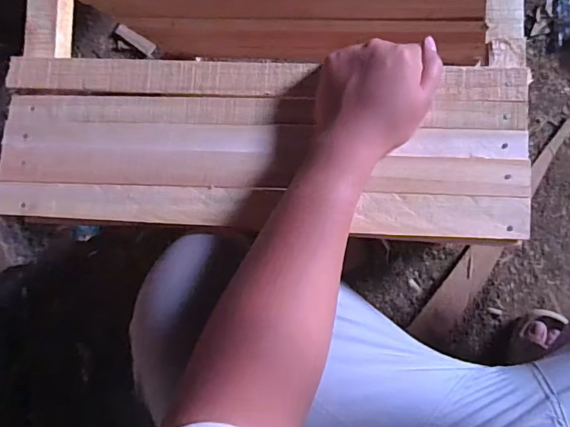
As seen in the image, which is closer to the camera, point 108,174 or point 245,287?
point 245,287

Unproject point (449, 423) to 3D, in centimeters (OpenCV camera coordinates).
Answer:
(14.5, 18.2, 40.4)

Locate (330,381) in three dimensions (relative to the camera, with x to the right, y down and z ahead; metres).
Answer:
(0.042, 0.139, 0.403)

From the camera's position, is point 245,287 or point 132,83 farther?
point 132,83

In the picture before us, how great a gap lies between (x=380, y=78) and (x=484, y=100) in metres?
0.108

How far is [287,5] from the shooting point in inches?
25.41

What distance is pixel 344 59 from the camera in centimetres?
39.0

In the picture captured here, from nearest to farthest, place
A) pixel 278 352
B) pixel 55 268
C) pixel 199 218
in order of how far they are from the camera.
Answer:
pixel 278 352, pixel 199 218, pixel 55 268

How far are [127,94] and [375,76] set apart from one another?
0.850 ft

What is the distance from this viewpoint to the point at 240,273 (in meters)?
0.392

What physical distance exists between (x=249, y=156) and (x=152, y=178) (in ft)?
0.317

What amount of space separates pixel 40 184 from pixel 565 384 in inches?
20.85

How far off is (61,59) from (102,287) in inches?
22.58

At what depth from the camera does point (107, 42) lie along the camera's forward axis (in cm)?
87.6

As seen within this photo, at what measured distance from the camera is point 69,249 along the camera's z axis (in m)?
0.944

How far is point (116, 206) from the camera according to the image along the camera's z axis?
1.577 ft

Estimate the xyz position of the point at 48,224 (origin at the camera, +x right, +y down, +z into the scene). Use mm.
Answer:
(-409, 12, 917)

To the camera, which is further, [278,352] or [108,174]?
[108,174]

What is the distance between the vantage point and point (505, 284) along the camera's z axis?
0.729 m

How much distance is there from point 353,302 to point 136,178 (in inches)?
9.71

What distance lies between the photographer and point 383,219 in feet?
1.376

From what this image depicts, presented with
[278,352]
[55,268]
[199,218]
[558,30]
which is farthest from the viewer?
[55,268]

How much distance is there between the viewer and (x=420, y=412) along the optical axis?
40.8cm
